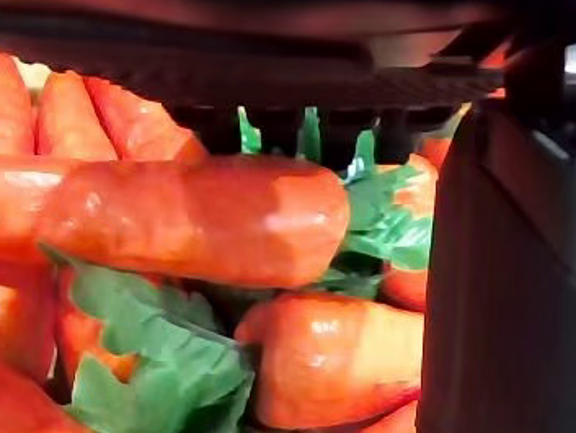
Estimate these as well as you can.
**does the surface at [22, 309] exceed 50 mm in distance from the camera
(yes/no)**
yes

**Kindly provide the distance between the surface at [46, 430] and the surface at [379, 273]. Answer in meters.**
0.098 m or so.

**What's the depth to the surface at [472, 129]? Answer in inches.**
2.6 in from the camera.

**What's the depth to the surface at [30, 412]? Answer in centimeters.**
Close to 11.0 cm.

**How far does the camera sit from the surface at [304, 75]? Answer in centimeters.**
6.5 cm.

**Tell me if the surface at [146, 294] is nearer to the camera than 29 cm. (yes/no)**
yes

